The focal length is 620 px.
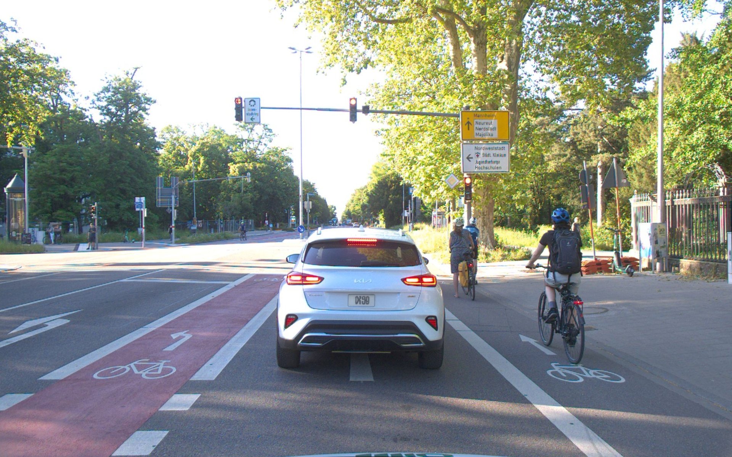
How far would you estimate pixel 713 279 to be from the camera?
1349 cm

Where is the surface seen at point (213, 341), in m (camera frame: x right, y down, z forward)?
(-2.09, 1.46, 8.12)

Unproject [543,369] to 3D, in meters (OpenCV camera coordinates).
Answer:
(1.89, 1.52, 6.79)

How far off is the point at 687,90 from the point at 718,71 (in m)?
0.98

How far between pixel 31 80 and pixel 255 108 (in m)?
7.46

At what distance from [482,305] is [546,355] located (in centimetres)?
468

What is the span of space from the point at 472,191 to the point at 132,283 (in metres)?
14.9

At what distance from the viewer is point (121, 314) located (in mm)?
10462

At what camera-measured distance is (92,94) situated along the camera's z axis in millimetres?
61497

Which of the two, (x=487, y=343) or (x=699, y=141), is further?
(x=699, y=141)

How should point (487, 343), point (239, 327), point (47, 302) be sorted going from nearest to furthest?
point (487, 343) < point (239, 327) < point (47, 302)

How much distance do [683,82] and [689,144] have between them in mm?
1683

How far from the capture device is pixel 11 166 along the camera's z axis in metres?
67.7

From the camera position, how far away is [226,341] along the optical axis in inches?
322

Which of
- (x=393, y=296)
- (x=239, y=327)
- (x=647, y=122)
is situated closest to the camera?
(x=393, y=296)

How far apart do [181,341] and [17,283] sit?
11304 mm

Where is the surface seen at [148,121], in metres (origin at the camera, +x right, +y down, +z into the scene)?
(-28.56, -12.55, 78.45)

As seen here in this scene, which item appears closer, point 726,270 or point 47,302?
point 47,302

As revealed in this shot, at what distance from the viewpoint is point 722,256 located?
14827 mm

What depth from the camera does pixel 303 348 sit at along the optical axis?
613 cm

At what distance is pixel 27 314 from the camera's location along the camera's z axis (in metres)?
10.4

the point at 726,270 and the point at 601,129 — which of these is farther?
the point at 601,129

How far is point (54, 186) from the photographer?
59.1m
